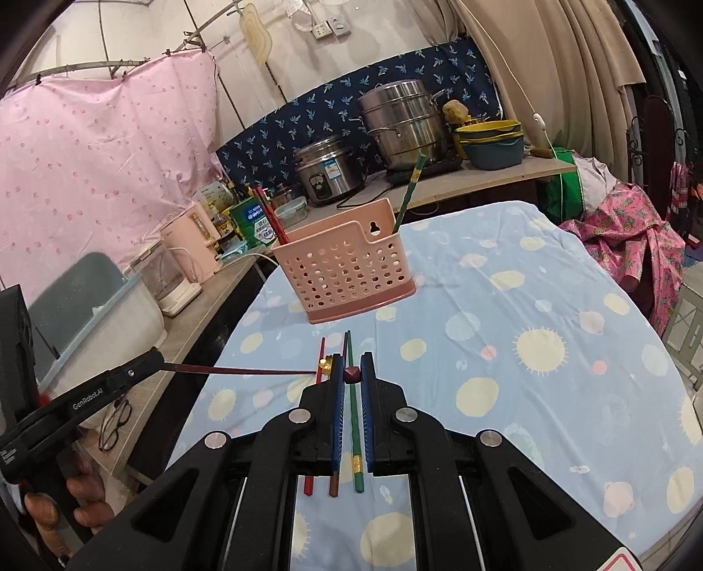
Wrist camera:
If the lens is focused on the green chopstick @ (401, 213), should I tell the photographer to turn the focus farther or nearer to sharpen the dark red chopstick @ (308, 484)?
(a) nearer
(b) farther
a
If this image were a map with north pointing down, which of the dark red chopstick @ (308, 484) or the green chopstick @ (401, 213) would lie further north?
(a) the dark red chopstick
(b) the green chopstick
a
